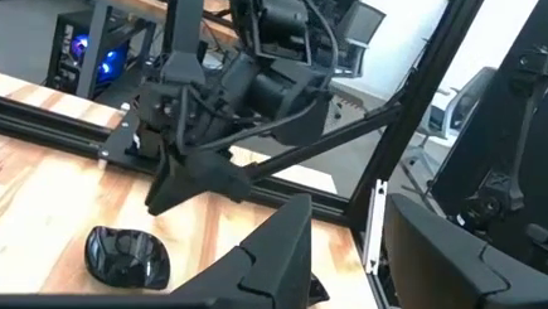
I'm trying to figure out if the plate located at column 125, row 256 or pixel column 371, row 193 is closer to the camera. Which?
plate located at column 125, row 256
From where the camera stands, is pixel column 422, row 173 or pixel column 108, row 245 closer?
pixel column 108, row 245
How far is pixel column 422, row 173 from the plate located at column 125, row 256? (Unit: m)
3.252
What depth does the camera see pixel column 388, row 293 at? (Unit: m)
0.662
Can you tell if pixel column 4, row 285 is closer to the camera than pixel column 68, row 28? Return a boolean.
true
